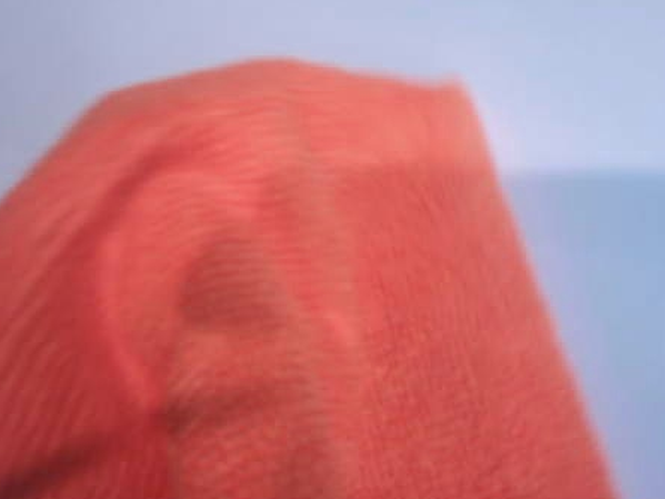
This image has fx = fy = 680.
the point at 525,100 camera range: 16cm
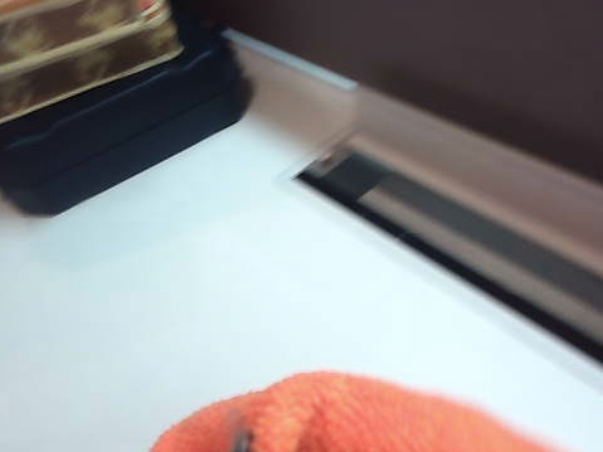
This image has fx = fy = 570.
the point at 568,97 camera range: 43cm
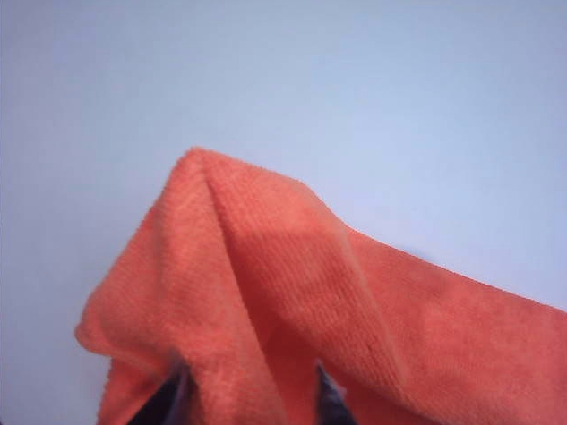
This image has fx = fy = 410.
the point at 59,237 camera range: 29cm
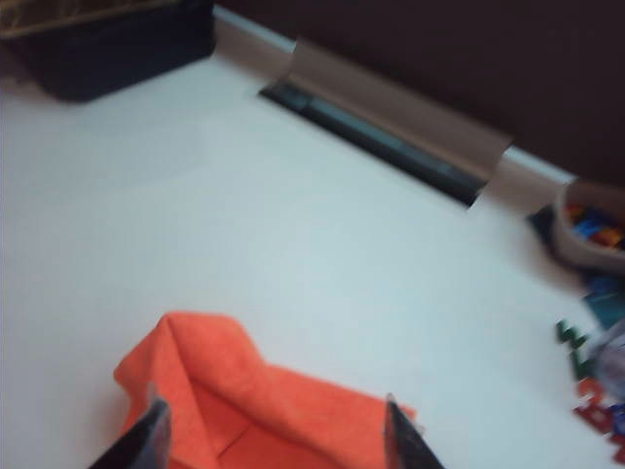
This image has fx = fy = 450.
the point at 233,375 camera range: 36cm
